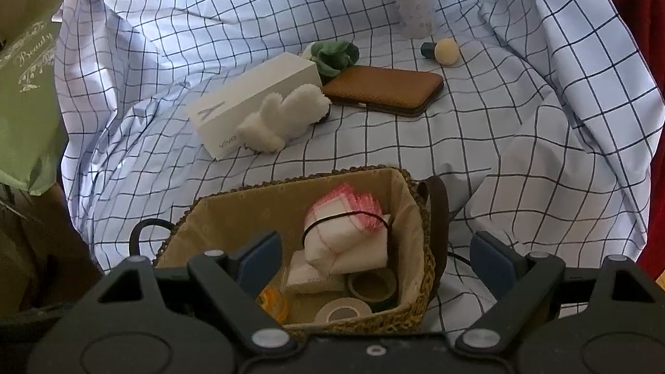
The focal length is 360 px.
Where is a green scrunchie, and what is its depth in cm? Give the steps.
Location: (333, 57)
Endpoints: (325, 40), (343, 70)
Size in pixels = sqrt((343 - 325)^2 + (70 - 40)^2) = 35 px
Actual size: about 5.1 cm
Depth = focal length * actual size / size in pixels = 360 * 5.1 / 35 = 52.5 cm
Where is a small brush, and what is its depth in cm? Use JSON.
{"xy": [442, 50], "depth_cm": 47.9}
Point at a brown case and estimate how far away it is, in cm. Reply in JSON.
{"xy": [386, 91], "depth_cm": 42.9}
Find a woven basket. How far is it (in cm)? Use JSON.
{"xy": [418, 216], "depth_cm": 27.6}
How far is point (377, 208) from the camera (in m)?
0.328
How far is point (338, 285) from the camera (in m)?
0.310
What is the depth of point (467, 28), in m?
0.564
